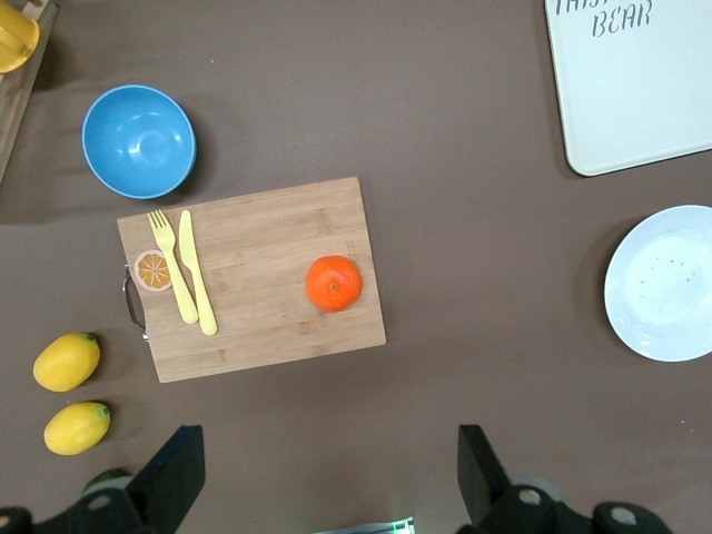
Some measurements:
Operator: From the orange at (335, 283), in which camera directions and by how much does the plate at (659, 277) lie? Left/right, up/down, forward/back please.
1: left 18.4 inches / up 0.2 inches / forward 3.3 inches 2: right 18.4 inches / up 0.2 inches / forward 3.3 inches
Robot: 2
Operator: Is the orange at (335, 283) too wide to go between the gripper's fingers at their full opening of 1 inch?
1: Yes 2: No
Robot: 1
